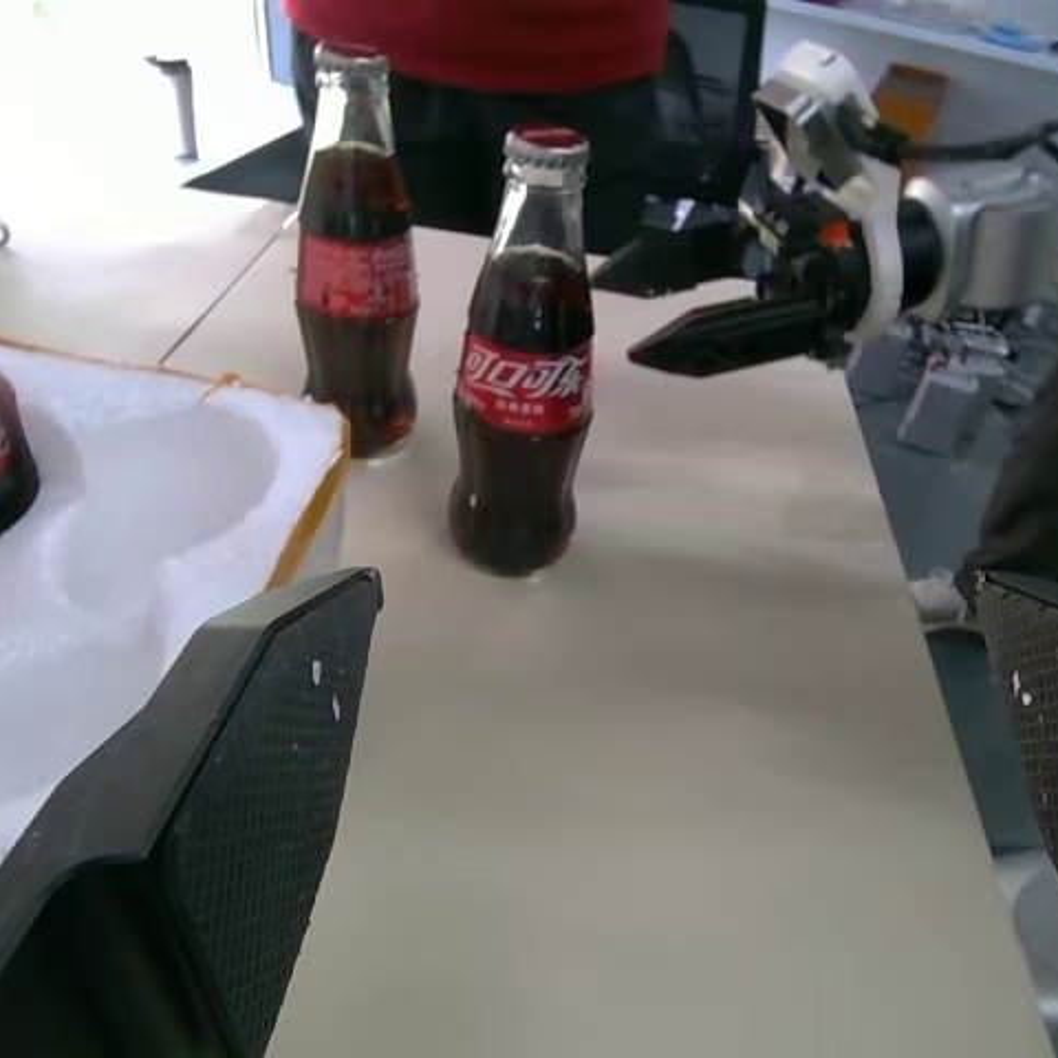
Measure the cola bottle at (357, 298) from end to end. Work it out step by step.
Physical size ≈ 17.4 cm
Edges: (357, 49), (357, 455)
Apparent size = 455 − 49 = 406 px
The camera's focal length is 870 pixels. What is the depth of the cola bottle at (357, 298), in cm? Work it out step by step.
Distance from the camera = focal length × physical size / apparent size = 870 × 17.4 / 406 = 37.3 cm
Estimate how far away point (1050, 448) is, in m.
1.002
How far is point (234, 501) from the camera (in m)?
0.249
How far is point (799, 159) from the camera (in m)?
0.362
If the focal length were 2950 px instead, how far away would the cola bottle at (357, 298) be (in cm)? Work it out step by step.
Distance from the camera = focal length × physical size / apparent size = 2950 × 17.4 / 406 = 126.4 cm
